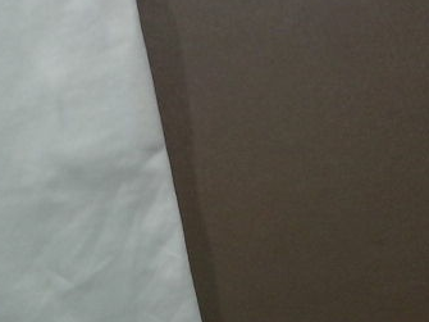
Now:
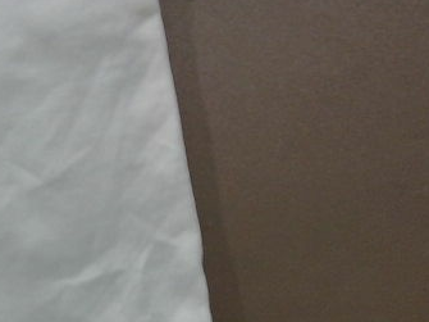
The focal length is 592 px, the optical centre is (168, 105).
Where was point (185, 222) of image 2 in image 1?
[189, 318]
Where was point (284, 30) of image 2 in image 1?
[267, 157]
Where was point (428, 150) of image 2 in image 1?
[388, 256]
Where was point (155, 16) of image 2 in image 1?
[161, 151]
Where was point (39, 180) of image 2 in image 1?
[71, 284]
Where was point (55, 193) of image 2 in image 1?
[84, 294]
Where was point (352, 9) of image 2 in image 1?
[322, 140]
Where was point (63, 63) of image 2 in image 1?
[89, 188]
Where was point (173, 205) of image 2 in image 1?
[180, 304]
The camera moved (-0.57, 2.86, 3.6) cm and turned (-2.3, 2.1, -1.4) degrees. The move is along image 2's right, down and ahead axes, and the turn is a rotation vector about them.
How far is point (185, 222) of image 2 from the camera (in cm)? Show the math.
Match in image 1: (189, 318)
Lens distortion: small
Corrected for the turn = (189, 318) rotated by (2.3, -2.1, 1.4) degrees = (162, 292)
Parallax in y = 292 − 222 = 70 px
Pixels from centre = 292 − 105 = 187 px
Depth = (focal length × move down − pixels from centre × move ahead) / parallax = (592 × 2.86 − 187 × 3.6) / 70 = (1693.12 − 673.2) / 70 = 1019.92 / 70 = 14.6 cm
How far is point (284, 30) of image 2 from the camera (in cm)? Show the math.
Match in image 1: (267, 157)
Lens distortion: small
Corrected for the turn = (267, 157) rotated by (2.3, -2.1, 1.4) degrees = (244, 135)
Parallax in y = 135 − 30 = 105 px
Pixels from centre = 135 − 105 = 30 px
Depth = (focal length × move down − pixels from centre × move ahead) / parallax = (592 × 2.86 − 30 × 3.6) / 105 = (1693.12 − 108) / 105 = 1585.12 / 105 = 15.1 cm
